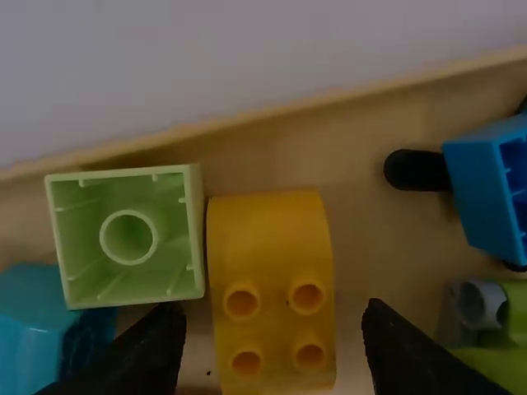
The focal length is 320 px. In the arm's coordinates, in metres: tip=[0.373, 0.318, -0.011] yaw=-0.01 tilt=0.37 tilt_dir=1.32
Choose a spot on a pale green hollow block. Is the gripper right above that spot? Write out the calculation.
Pale green hollow block: pixel (128, 235)
Going straight down, the gripper lands at: (272, 317)
Gap right in the picture: about -0.037 m
Gap up in the picture: about 0.028 m
Picture right, in the arm's axes = (cos(yaw), sin(yaw)) = (cos(-0.01), sin(-0.01)) = (1.000, -0.010)
Picture up, in the arm's axes = (-sin(yaw), cos(yaw)) = (0.010, 1.000)
Move = gap right * picture right + gap up * picture up = -0.037 * (1.000, -0.010) + 0.028 * (0.010, 1.000) = (-0.037, 0.028) m
New position = tip + move = (0.373, 0.318) + (-0.037, 0.028) = (0.336, 0.346) m
Distance to move = sqrt((-0.037)^2 + 0.028^2) = 0.046 m
Lined up (within 0.02 m)? 0.046 >= 0.02, so no
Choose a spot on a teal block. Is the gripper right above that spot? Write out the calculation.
Teal block: pixel (34, 330)
Going straight down, the gripper lands at: (272, 317)
Gap right in the picture: about -0.055 m
Gap up in the picture: about 0.008 m (as if seen from straight overhead; perspective puts the point's pixel below the landing spot)
Picture right, in the arm's axes = (cos(yaw), sin(yaw)) = (cos(-0.01), sin(-0.01)) = (1.000, -0.010)
Picture up, in the arm's axes = (-sin(yaw), cos(yaw)) = (0.010, 1.000)
Move = gap right * picture right + gap up * picture up = -0.055 * (1.000, -0.010) + 0.008 * (0.010, 1.000) = (-0.055, 0.009) m
New position = tip + move = (0.373, 0.318) + (-0.055, 0.009) = (0.318, 0.327) m
Distance to move = sqrt((-0.055)^2 + 0.009^2) = 0.056 m
Lined up (within 0.02 m)? 0.056 >= 0.02, so no
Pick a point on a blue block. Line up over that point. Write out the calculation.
Blue block: pixel (486, 189)
Going straight down, the gripper lands at: (272, 317)
Gap right in the picture: about 0.053 m
Gap up in the picture: about 0.039 m
Picture right, in the arm's axes = (cos(yaw), sin(yaw)) = (cos(-0.01), sin(-0.01)) = (1.000, -0.010)
Picture up, in the arm's axes = (-sin(yaw), cos(yaw)) = (0.010, 1.000)
Move = gap right * picture right + gap up * picture up = 0.053 * (1.000, -0.010) + 0.039 * (0.010, 1.000) = (0.053, 0.038) m
New position = tip + move = (0.373, 0.318) + (0.053, 0.038) = (0.426, 0.356) m
Distance to move = sqrt(0.053^2 + 0.038^2) = 0.065 m
Lined up before the move (within 0.02 m)? 0.065 >= 0.02, so no
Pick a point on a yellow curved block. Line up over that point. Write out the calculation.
Yellow curved block: pixel (270, 272)
Going straight down, the gripper lands at: (272, 317)
Gap right in the picture: about -0.002 m
Gap up in the picture: about 0.017 m
Picture right, in the arm's axes = (cos(yaw), sin(yaw)) = (cos(-0.01), sin(-0.01)) = (1.000, -0.010)
Picture up, in the arm's axes = (-sin(yaw), cos(yaw)) = (0.010, 1.000)
Move = gap right * picture right + gap up * picture up = -0.002 * (1.000, -0.010) + 0.017 * (0.010, 1.000) = (-0.002, 0.017) m
New position = tip + move = (0.373, 0.318) + (-0.002, 0.017) = (0.371, 0.335) m
Distance to move = sqrt((-0.002)^2 + 0.017^2) = 0.017 m
Lined up before the move (within 0.02 m)? 0.017 < 0.02, so yes
